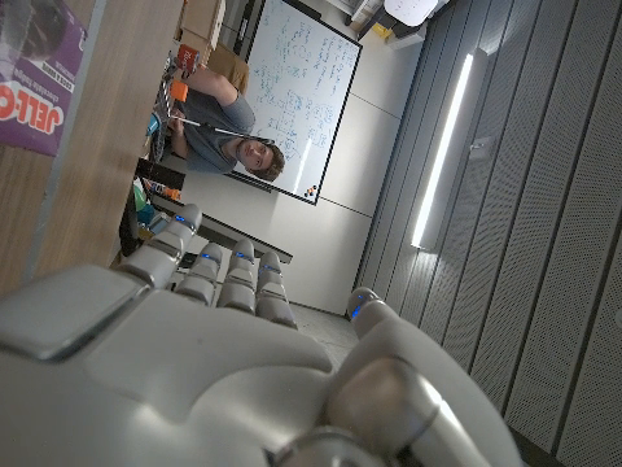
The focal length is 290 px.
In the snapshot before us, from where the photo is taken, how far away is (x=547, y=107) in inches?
59.47

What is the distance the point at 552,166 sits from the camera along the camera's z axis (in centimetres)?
141.3

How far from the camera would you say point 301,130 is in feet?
7.008

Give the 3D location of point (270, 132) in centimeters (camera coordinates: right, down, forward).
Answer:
(-30.2, -66.6, 207.0)

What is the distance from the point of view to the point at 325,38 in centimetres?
212.1

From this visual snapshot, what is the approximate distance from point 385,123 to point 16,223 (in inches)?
104.76

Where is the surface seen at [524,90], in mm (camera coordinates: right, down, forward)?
(1154, -718, 1655)

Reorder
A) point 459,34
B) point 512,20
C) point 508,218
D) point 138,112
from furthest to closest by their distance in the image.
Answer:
point 459,34
point 512,20
point 508,218
point 138,112

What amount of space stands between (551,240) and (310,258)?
158.3cm

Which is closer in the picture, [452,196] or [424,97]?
[452,196]

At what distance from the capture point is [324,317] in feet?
8.083

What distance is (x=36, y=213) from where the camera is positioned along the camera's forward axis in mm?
253

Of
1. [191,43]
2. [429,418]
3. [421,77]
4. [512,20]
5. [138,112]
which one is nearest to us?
[429,418]

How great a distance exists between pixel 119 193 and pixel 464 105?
2049 millimetres

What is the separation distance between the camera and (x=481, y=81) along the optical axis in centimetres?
193.0

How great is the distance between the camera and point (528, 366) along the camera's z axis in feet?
4.192

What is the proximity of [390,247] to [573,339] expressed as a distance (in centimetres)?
125.3

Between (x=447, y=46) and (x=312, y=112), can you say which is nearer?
(x=312, y=112)

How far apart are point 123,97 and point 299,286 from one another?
7.211 ft

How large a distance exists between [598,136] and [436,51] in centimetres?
158.9

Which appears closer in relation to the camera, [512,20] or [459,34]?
[512,20]

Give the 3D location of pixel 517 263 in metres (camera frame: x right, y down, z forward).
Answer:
(0.983, 0.137, 1.433)

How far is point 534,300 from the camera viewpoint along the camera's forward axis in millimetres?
1328
